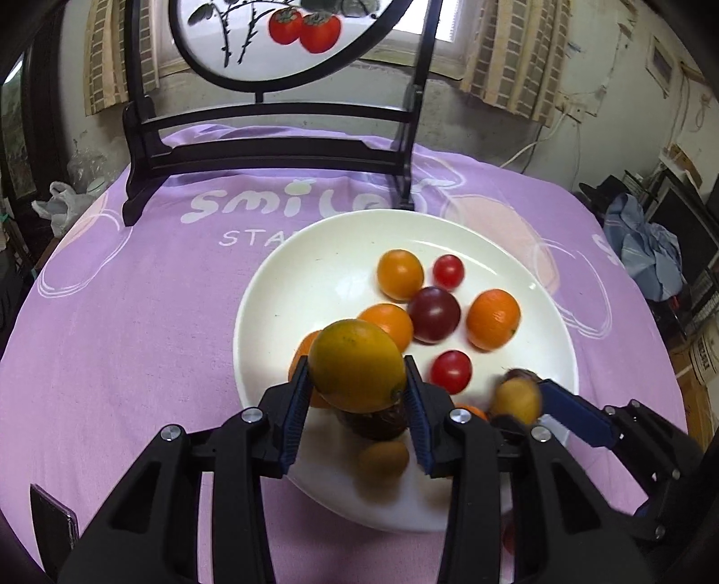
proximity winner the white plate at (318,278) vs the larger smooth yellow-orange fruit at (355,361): The larger smooth yellow-orange fruit
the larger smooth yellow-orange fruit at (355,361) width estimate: 3.6 cm
